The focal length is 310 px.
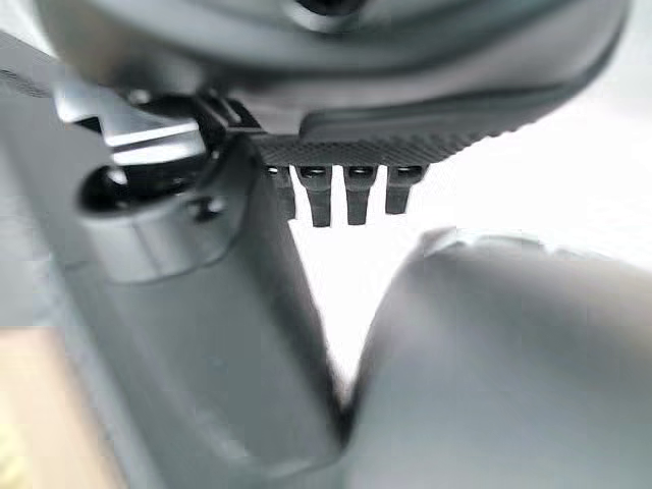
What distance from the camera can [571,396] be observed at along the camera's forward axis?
6.3cm

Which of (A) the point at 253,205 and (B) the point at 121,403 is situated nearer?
(A) the point at 253,205

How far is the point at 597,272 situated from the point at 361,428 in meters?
0.084

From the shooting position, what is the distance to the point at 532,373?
2.78 inches

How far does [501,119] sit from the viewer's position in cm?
6.1

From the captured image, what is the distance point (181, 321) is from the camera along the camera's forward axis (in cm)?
6.1

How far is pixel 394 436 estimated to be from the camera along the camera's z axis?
3.07 inches

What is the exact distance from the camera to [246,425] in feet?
0.245

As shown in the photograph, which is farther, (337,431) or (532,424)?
(337,431)

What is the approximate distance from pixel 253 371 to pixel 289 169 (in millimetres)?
72

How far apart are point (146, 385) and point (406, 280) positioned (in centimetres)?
8.7

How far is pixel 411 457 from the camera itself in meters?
0.073

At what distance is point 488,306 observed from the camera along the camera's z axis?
8.9 cm

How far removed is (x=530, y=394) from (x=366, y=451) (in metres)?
0.043

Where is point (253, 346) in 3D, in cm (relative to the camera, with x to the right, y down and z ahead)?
(-1.6, 2.0, 6.6)

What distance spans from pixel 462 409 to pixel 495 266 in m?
0.046

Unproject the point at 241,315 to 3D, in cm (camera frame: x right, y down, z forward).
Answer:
(-1.7, 1.3, 6.2)

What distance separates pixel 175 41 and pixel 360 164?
0.061 meters

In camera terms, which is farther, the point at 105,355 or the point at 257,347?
the point at 105,355

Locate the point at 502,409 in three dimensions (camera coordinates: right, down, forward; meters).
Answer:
(0.038, 0.034, 0.067)

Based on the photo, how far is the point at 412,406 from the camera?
0.258 ft
